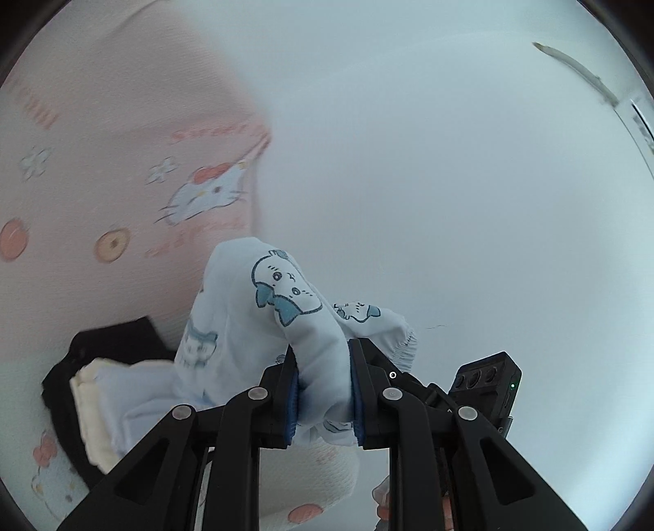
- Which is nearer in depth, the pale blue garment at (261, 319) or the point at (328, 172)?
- The pale blue garment at (261, 319).
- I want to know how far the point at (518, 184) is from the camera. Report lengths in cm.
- Roughly 39 cm.
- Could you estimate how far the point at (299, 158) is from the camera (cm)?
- Roughly 48 cm.
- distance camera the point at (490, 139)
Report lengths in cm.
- Roughly 40 cm.
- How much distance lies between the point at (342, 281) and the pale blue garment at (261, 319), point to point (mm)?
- Roughly 344 mm.
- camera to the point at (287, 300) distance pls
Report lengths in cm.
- Roughly 11 cm.
